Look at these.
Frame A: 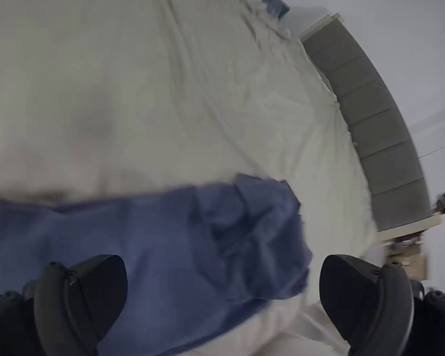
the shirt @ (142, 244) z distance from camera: 168 mm.
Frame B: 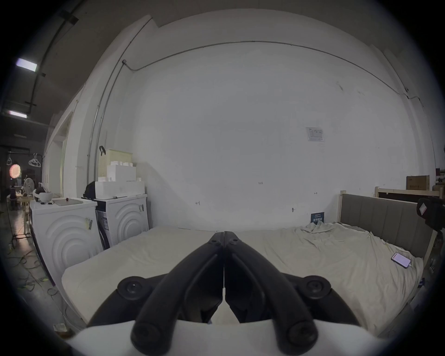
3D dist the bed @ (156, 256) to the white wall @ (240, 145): 1201 mm.
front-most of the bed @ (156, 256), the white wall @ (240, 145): The bed.
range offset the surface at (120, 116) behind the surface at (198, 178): 274 mm.
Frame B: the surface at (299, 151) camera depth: 1196 mm.
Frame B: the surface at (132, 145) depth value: 1536 mm.
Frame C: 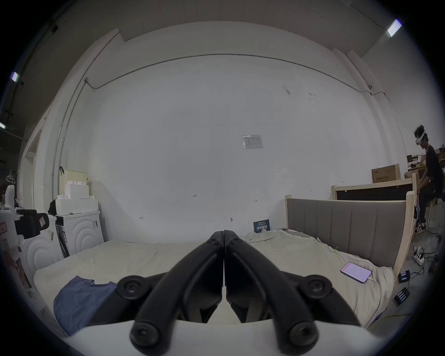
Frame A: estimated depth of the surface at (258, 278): 218 mm.
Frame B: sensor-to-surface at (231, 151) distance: 1308 mm.
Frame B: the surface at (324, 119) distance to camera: 1145 mm.
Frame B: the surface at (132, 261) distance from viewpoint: 569 mm.
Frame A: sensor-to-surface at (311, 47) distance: 870 mm.
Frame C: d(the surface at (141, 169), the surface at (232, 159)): 1018 mm.
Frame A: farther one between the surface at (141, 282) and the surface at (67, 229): The surface at (141, 282).
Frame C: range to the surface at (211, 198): 1297 mm.
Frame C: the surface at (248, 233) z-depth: 1148 mm.
